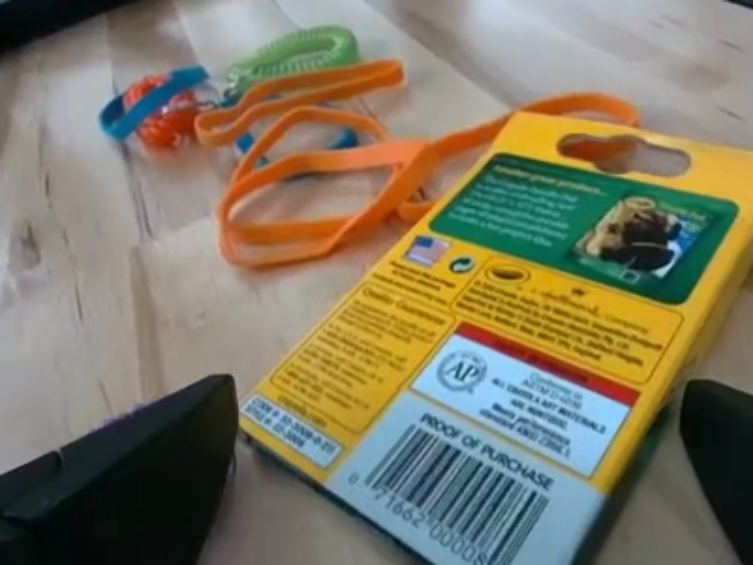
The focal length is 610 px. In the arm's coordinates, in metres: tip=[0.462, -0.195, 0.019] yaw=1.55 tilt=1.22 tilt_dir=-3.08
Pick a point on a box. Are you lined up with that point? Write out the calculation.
Box: at (461, 406)
Spot straight below the gripper: (463, 416)
Error right in the image: about 0.000 m
Error up in the image: about -0.003 m
Image right, in the arm's axes = (cos(yaw), sin(yaw)) = (cos(1.55), sin(1.55)) = (0.021, 1.000)
Image up, in the arm's axes = (-sin(yaw), cos(yaw)) = (-1.000, 0.021)
Move = error right * image right + error up * image up = 0.000 * (0.021, 1.000) + (-0.003) * (-1.000, 0.021) = (0.003, 0.000) m
Target = tip + move = (0.462, -0.195) + (0.003, 0.000) = (0.465, -0.195) m
Length of the move = sqrt(0.003^2 + 0.000^2) = 0.003 m
Lined up (within 0.02 m)? 0.003 < 0.02, so yes
